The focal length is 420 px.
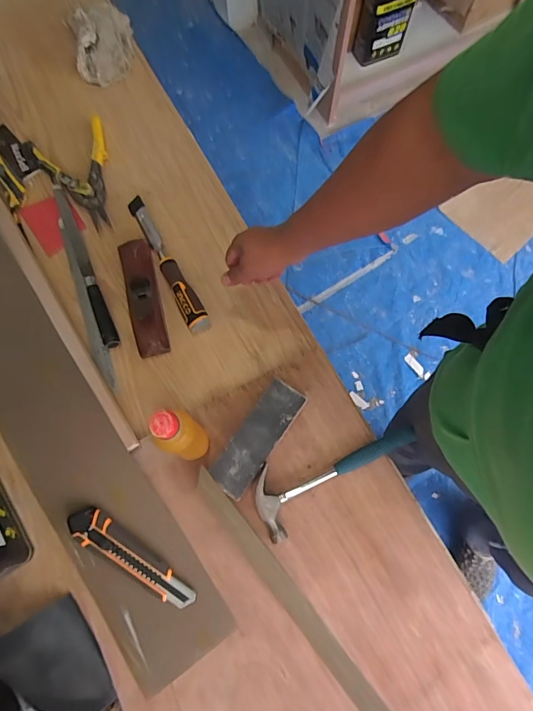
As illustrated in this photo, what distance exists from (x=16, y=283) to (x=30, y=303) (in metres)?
0.043

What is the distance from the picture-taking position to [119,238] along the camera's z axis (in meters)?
0.719

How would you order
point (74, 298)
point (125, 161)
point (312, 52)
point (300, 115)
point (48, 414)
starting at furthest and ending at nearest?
point (300, 115)
point (312, 52)
point (125, 161)
point (74, 298)
point (48, 414)

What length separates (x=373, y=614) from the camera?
546mm

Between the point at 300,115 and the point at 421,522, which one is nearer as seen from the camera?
the point at 421,522

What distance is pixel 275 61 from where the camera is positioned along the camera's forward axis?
1.554 metres

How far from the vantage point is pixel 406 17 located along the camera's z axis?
4.532ft

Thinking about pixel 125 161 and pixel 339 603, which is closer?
pixel 339 603

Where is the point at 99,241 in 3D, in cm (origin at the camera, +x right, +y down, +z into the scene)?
(-28.5, -19.5, 71.9)

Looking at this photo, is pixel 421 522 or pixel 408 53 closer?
pixel 421 522

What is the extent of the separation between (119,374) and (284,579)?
379 millimetres

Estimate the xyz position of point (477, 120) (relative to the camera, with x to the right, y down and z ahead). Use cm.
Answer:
(12.6, -14.1, 25.3)

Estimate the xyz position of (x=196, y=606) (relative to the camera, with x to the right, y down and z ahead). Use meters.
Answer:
(-0.091, 0.327, 0.548)

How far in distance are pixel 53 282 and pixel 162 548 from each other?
1.483 ft

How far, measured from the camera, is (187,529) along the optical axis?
58.0 centimetres

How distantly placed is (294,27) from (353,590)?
163.0 centimetres

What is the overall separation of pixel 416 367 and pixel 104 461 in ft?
3.219

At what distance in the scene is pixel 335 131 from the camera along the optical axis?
1.555 m

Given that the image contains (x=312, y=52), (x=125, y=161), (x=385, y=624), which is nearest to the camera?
(x=385, y=624)

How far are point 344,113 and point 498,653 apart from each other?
1606 millimetres

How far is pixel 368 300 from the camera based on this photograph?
1.356m

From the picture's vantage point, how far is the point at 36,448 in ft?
1.936

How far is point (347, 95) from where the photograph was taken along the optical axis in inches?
58.47
